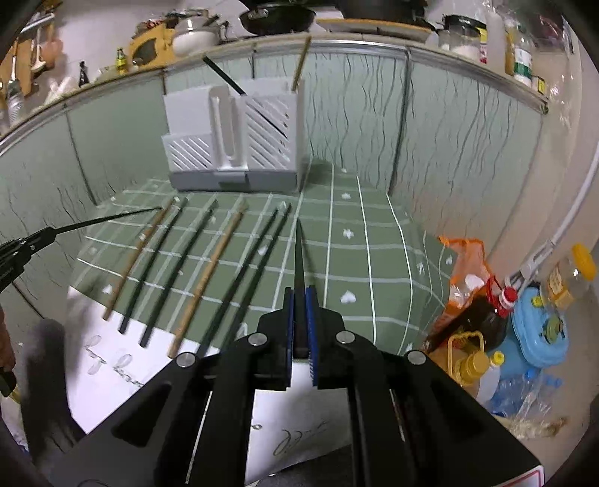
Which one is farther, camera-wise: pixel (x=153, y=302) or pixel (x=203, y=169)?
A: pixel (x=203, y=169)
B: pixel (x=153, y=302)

A

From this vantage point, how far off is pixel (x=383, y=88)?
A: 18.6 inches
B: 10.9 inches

A

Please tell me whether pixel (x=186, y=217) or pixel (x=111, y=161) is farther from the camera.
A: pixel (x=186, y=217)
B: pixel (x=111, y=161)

B

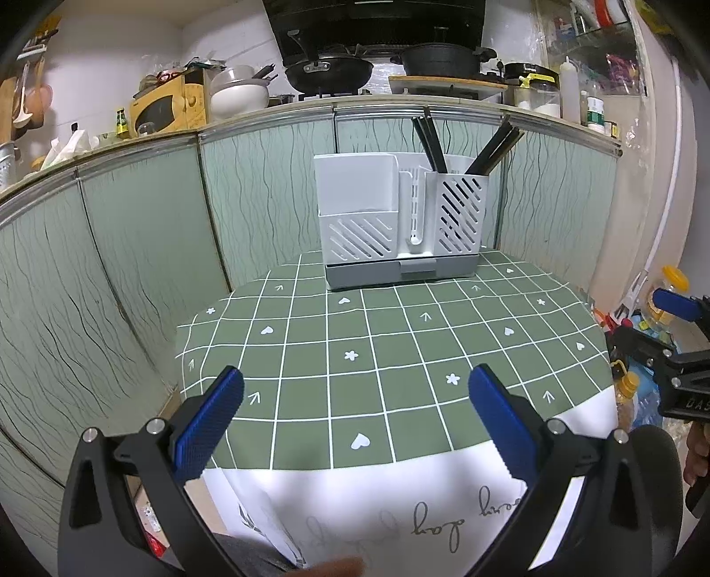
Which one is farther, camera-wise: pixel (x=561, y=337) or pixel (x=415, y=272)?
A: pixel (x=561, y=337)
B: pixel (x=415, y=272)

B

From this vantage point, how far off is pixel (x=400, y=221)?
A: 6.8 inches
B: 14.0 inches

B

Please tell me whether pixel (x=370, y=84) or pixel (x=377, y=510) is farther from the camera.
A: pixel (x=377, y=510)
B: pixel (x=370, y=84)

B

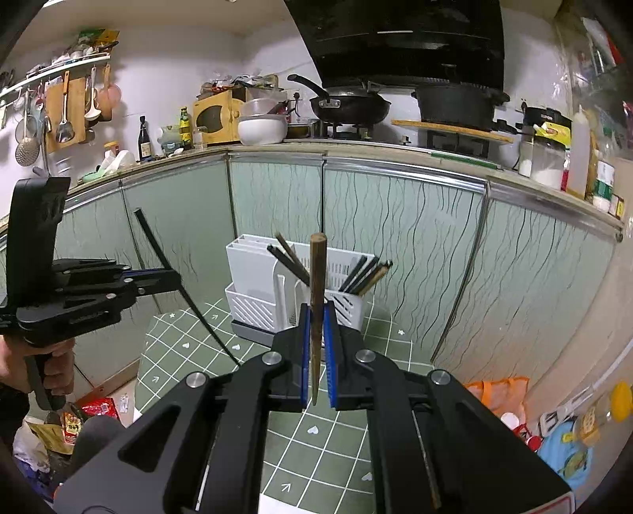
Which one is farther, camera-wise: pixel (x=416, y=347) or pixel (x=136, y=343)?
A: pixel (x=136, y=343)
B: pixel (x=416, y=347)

A

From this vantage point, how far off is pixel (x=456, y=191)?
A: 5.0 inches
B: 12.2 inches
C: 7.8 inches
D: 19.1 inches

D

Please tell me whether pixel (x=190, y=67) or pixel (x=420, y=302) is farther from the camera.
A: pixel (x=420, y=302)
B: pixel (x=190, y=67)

B

